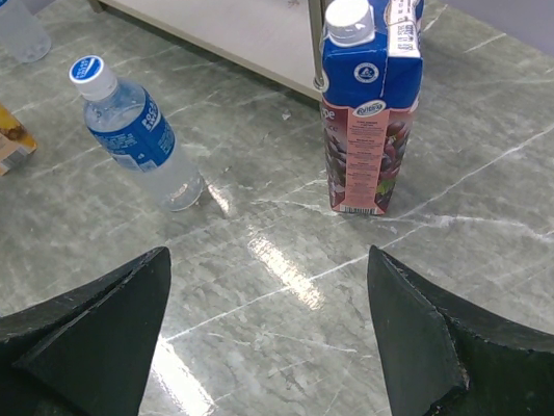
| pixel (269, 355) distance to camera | 408 millimeters. |
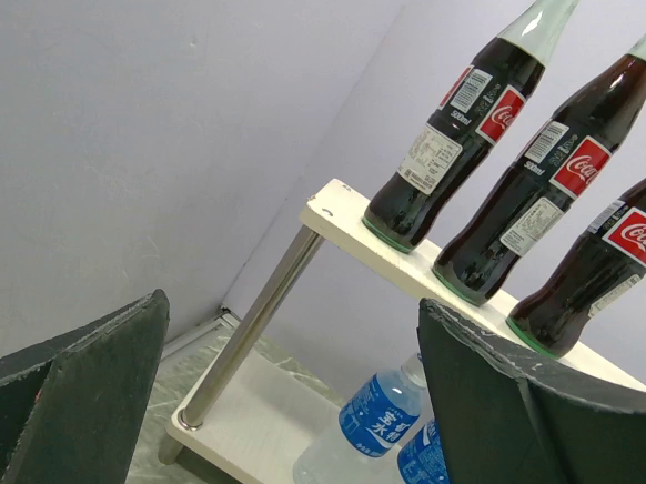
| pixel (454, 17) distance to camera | 676 millimeters. |
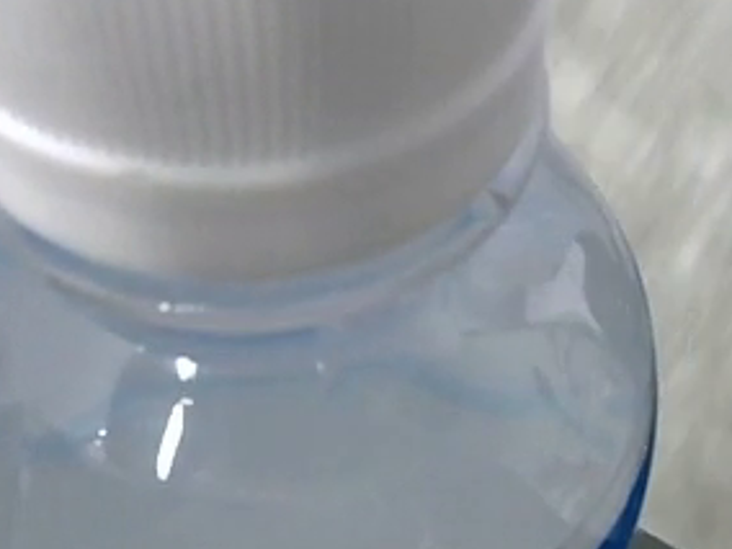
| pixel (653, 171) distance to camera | 325 millimeters. |
